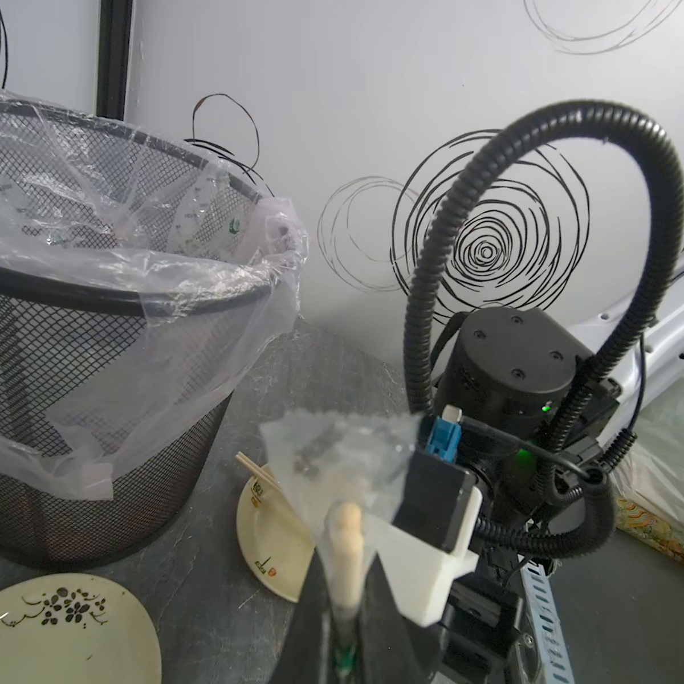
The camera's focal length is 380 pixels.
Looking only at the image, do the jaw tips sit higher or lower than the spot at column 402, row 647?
higher

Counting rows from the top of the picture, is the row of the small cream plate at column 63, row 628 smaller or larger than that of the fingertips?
larger

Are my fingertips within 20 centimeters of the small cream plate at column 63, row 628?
no

